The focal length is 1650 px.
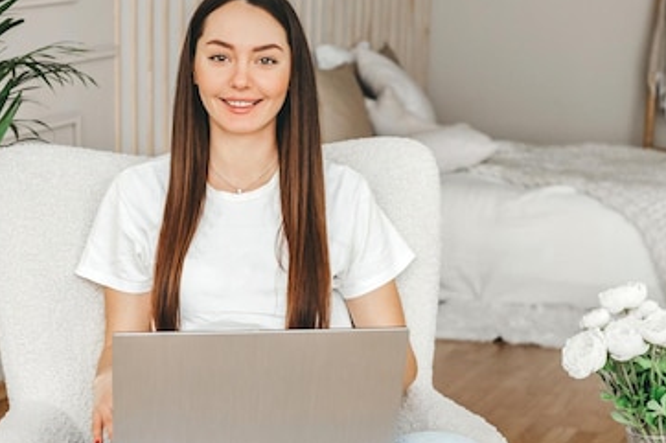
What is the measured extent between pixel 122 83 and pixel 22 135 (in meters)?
0.62

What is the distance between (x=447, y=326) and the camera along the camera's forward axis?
4.91 m

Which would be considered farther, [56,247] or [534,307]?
[534,307]

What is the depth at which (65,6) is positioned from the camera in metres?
4.18

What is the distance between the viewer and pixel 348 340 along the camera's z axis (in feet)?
5.96

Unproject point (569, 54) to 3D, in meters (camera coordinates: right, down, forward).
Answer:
(1.00, -0.71, 7.05)

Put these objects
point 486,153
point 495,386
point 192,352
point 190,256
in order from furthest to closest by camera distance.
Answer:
1. point 486,153
2. point 495,386
3. point 190,256
4. point 192,352

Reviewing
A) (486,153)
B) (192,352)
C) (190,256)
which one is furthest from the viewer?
(486,153)

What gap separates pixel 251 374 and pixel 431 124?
3932 millimetres

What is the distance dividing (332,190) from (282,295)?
168mm

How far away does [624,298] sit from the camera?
2.04 metres

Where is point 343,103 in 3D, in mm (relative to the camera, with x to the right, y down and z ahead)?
(32, -374, 5263)

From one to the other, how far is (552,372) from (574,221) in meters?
0.67

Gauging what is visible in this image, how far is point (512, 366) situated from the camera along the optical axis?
15.0ft

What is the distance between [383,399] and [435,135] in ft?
11.9

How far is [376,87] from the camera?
18.8 ft

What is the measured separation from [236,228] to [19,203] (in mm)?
311

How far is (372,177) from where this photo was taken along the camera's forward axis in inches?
93.4

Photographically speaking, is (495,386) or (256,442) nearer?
(256,442)

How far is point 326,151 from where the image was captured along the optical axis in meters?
2.46

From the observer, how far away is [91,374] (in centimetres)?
230

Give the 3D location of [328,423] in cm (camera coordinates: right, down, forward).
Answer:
(-1, 23, 186)

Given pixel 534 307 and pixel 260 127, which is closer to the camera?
pixel 260 127
